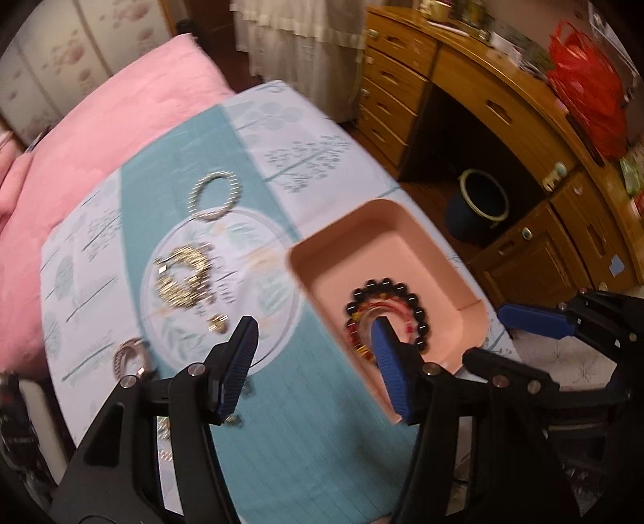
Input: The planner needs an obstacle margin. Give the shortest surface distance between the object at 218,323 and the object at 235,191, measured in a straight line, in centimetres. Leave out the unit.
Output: 11.9
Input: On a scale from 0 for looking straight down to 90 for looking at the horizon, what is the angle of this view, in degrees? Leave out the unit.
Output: 20
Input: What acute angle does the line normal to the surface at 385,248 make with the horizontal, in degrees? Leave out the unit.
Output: 88
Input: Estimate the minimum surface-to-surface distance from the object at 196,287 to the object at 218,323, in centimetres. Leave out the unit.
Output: 1.9
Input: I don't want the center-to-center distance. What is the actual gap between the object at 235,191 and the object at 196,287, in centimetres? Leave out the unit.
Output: 3.8
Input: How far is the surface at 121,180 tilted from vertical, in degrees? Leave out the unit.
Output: 90
